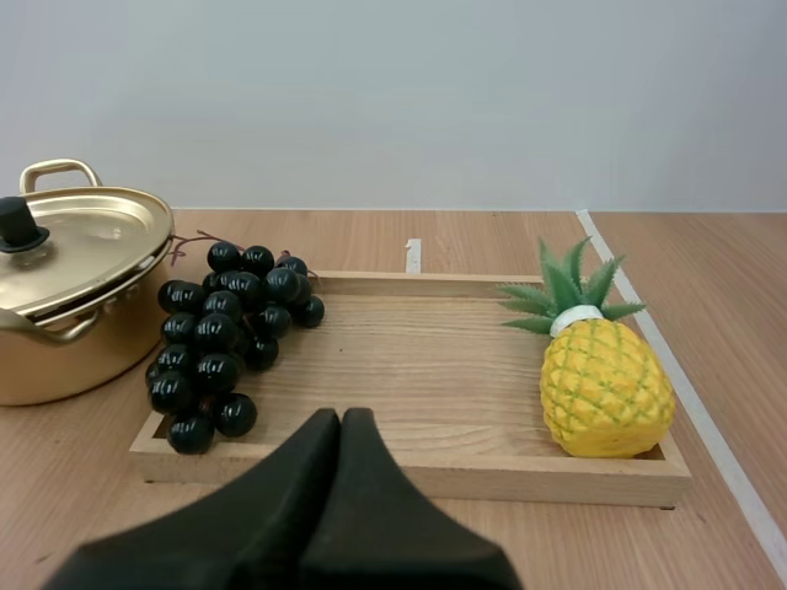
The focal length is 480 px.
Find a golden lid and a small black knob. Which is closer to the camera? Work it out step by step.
Golden lid: at (107, 230), depth ≈ 31.0 cm
Small black knob: at (20, 234), depth ≈ 27.6 cm
Compare the depths: 27.6 < 31.0
Closer: small black knob
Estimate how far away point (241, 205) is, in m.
0.488
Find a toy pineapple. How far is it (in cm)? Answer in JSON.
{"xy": [608, 400], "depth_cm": 20.1}
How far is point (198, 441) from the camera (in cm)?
21.7
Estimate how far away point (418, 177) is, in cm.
46.0
